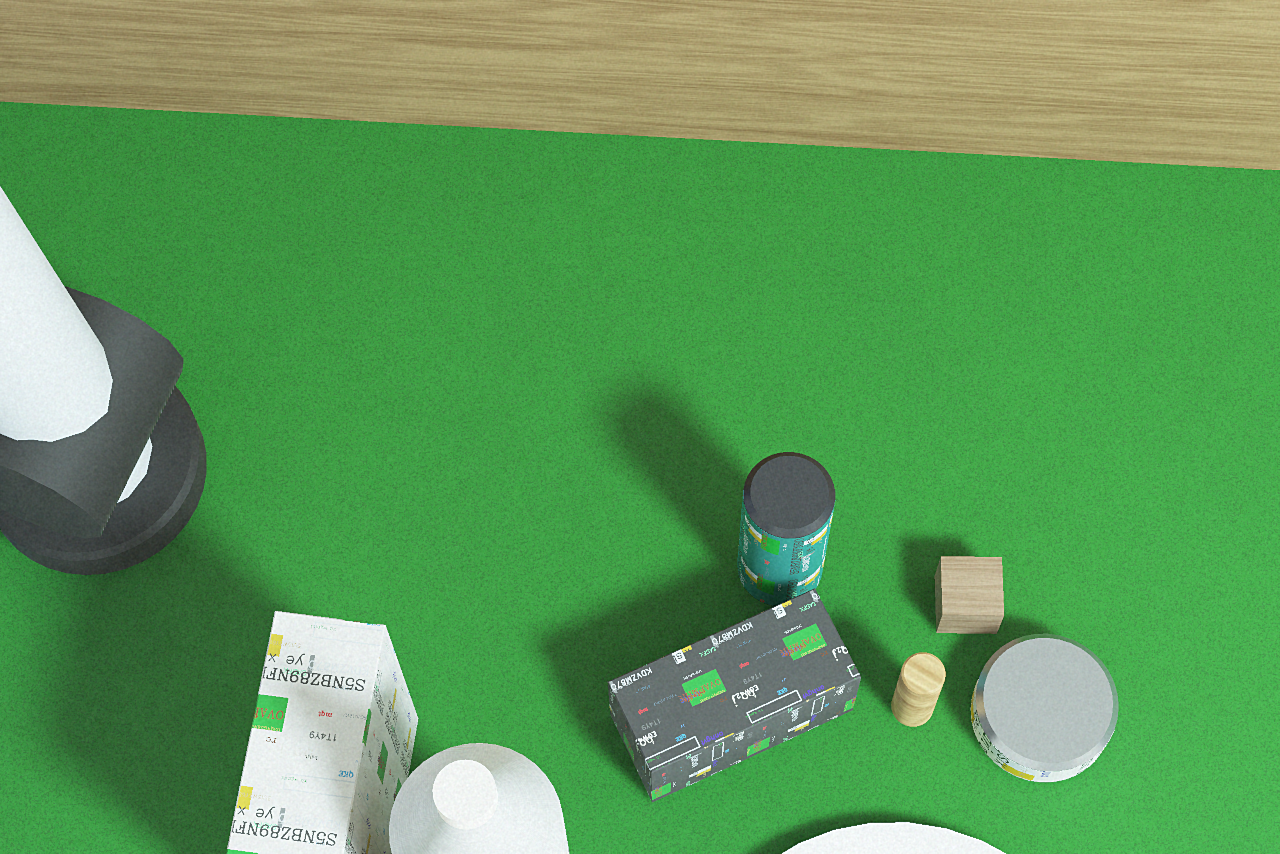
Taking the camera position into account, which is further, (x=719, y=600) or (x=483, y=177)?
(x=483, y=177)

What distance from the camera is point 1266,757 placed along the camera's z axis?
4.860ft

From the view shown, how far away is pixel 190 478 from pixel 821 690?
0.41 m

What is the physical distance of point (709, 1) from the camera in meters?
1.49

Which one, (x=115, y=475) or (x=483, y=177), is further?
(x=483, y=177)

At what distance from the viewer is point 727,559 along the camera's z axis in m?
1.53

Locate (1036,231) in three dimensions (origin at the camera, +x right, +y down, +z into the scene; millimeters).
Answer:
(261, -129, 1616)

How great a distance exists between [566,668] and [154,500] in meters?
0.28

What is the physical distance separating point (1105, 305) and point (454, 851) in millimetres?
633

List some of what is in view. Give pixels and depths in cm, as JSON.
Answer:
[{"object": "cylinder", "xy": [918, 689], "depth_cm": 142.4}]

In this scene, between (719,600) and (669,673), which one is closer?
(669,673)

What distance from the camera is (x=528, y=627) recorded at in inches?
59.72

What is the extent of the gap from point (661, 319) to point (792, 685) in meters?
0.29

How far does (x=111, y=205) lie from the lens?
1.63 metres

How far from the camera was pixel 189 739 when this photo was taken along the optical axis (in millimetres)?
1492

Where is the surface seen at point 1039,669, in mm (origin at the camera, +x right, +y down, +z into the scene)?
(239, 145, 1467)

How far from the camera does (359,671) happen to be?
1.31m

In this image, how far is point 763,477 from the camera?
4.624 ft
